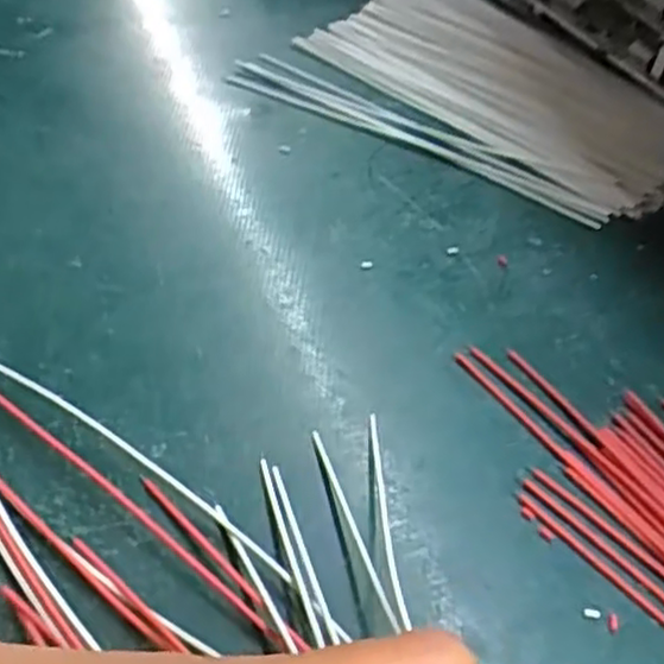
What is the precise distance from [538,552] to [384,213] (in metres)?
0.112

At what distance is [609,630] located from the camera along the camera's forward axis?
0.175 m

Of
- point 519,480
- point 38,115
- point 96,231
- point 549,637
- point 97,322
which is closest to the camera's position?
point 549,637

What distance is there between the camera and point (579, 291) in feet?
0.781

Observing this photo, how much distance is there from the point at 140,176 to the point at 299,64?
84 mm

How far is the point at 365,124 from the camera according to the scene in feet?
0.930

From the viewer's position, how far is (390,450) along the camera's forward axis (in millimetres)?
206

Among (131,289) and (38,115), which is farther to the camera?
(38,115)

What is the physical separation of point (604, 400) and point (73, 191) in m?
0.164

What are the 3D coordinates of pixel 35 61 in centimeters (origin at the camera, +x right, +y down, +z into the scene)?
(-10.6, -9.7, 29.6)

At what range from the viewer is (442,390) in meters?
0.216

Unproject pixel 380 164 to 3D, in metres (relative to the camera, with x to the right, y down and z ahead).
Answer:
(0.016, -0.054, 0.269)

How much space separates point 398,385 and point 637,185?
0.106 m

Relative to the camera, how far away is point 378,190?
259 millimetres

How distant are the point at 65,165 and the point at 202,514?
0.134 meters

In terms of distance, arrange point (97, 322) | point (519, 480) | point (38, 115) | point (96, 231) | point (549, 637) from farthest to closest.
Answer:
point (38, 115) > point (96, 231) > point (97, 322) > point (519, 480) > point (549, 637)

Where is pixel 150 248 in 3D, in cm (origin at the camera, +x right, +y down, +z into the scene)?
(-5.2, -2.4, 23.6)

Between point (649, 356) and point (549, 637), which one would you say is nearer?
point (549, 637)

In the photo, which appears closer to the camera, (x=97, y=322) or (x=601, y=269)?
(x=97, y=322)

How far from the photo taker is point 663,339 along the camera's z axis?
22.8 cm

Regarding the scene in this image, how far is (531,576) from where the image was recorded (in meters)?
0.182

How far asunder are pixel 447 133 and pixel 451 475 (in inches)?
5.01

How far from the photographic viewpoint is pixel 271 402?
0.205 metres
